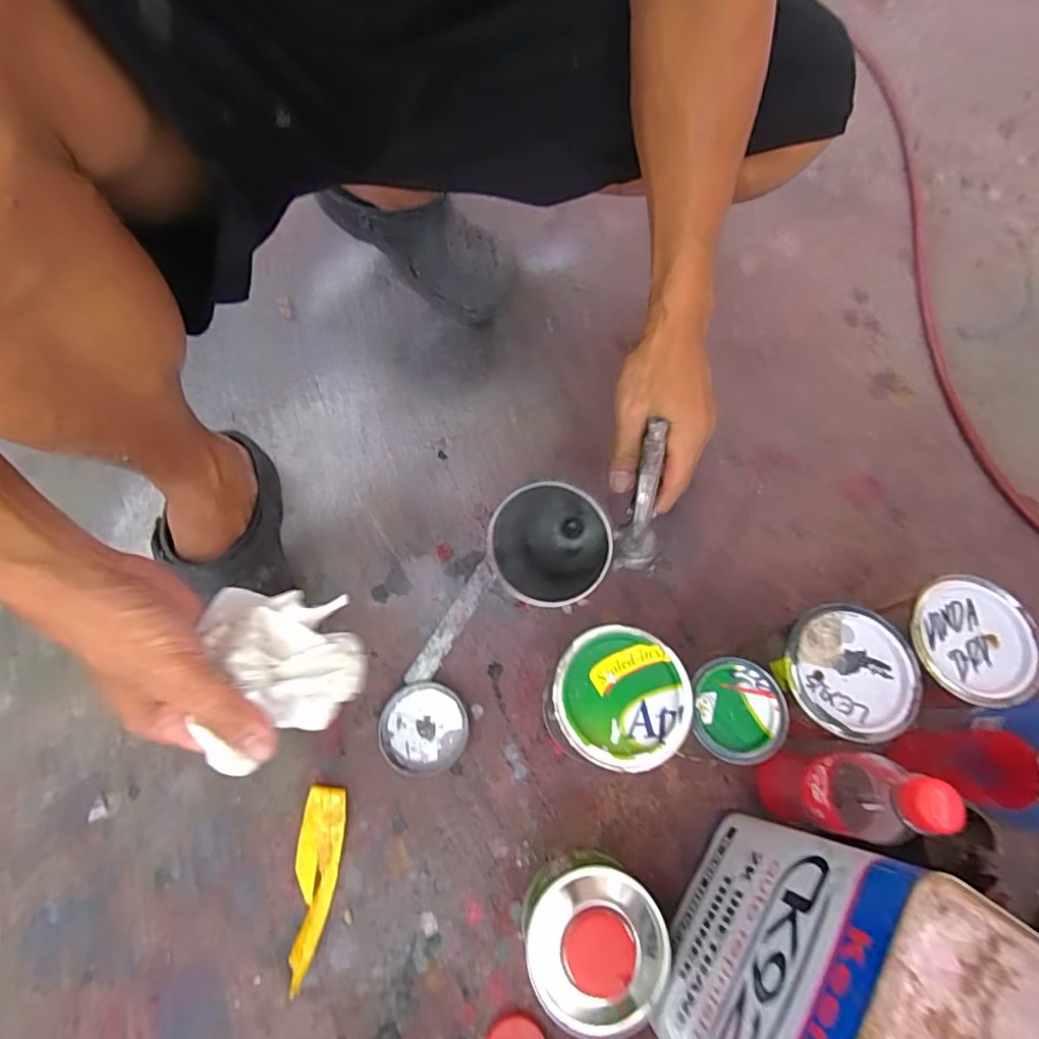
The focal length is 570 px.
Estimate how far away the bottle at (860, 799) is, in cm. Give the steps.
Edge pixels: (755, 770), (967, 824)
Physical size ≈ 15.7 cm
Size in pixels = √((967 - 755)² + (824 - 770)²) = 219 px
Distance = focal length · physical size / size in pixels = 570 · 15.7 / 219 = 40.9 cm
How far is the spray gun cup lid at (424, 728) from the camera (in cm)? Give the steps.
Edge pixels: (424, 681), (424, 775)
Physical size ≈ 8.3 cm
Size in pixels = 775 - 681 = 94 px
Distance = focal length · physical size / size in pixels = 570 · 8.3 / 94 = 50.3 cm
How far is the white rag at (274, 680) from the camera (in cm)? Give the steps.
Edge pixels: (243, 589), (243, 777)
Physical size ≈ 12.0 cm
Size in pixels = 777 - 589 = 188 px
Distance = focal length · physical size / size in pixels = 570 · 12.0 / 188 = 36.4 cm
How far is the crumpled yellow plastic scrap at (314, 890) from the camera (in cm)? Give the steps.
Edge pixels: (330, 785), (294, 997)
Physical size ≈ 17.3 cm
Size in pixels = √((330 - 294)² + (997 - 785)²) = 215 px
Distance = focal length · physical size / size in pixels = 570 · 17.3 / 215 = 45.9 cm
